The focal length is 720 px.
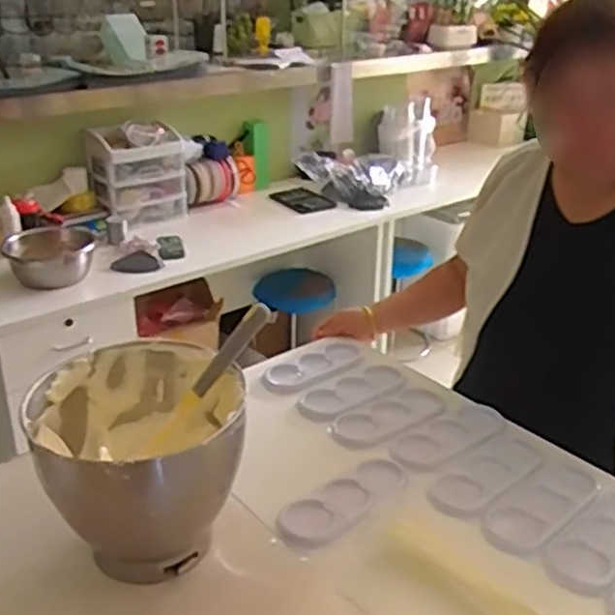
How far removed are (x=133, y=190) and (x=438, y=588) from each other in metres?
2.084

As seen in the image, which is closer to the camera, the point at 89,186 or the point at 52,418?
the point at 52,418

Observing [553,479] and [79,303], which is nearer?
[553,479]

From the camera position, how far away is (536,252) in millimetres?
1164

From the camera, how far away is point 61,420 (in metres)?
0.880

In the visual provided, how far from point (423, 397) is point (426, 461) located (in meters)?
0.179

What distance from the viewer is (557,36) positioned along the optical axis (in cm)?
101.5

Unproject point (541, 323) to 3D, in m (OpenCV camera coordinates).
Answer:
(0.384, 0.026, 1.182)

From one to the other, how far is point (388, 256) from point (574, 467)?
1951mm

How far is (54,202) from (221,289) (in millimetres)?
695

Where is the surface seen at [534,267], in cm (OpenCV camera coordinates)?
(36.5, -6.5, 116.0)

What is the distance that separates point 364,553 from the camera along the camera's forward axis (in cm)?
89.4

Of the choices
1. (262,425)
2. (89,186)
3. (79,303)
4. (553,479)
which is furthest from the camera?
(89,186)

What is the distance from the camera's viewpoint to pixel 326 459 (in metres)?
1.058

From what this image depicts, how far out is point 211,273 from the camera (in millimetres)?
2336

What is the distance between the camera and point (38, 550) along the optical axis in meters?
0.867

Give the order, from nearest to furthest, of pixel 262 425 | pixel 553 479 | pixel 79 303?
1. pixel 553 479
2. pixel 262 425
3. pixel 79 303

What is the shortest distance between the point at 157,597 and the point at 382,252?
2207 millimetres

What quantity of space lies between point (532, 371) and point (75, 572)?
77.3 centimetres

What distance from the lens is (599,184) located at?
1.118 meters

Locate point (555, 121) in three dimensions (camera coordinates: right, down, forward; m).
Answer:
(0.372, -0.279, 1.075)

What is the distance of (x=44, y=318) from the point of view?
197.1cm

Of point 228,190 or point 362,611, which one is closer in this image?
point 362,611
